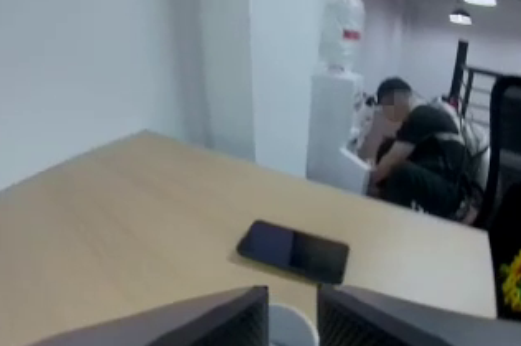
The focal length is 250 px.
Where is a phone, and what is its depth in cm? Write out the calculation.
Pixel: (314, 257)
Endpoints: (243, 238), (345, 266)
Span in pixels = sqrt((345 - 243)^2 + (266 - 238)^2) = 106 px
Actual span ≈ 15.1 cm
Depth = focal length * actual span / span in pixels = 250 * 15.1 / 106 = 35.6 cm
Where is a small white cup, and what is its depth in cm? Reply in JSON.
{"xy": [291, 330], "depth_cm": 19.1}
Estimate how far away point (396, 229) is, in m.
0.391
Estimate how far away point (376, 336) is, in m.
0.067
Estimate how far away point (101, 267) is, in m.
0.298
